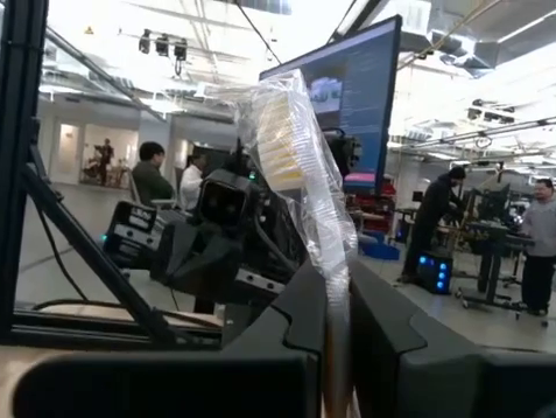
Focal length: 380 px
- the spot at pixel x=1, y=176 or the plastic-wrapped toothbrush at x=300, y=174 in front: the plastic-wrapped toothbrush at x=300, y=174
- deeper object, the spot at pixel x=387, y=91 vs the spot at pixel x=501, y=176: the spot at pixel x=501, y=176
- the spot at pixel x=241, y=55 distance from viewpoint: 4.67 m
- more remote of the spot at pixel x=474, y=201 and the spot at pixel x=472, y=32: the spot at pixel x=474, y=201
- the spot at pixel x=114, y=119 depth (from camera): 4.80 m
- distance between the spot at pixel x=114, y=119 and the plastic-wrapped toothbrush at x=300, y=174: 5.24 m
